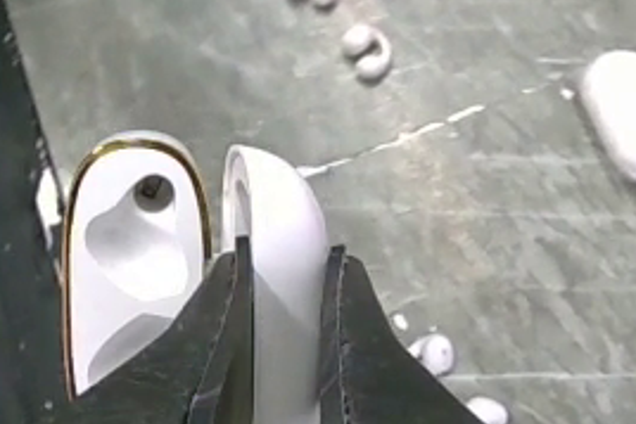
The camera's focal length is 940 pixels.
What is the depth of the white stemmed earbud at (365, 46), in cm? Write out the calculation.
Real span ≈ 3.0 cm
Opposite edges: (353, 26), (384, 77)
Span in pixels = √((384 − 353)² + (77 − 26)²) = 60 px
Depth = focal length × real span ÷ span in pixels = 940 × 3.0 ÷ 60 = 47.0 cm
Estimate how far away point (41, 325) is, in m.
0.445
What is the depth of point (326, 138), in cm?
46.9
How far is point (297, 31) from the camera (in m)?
0.489
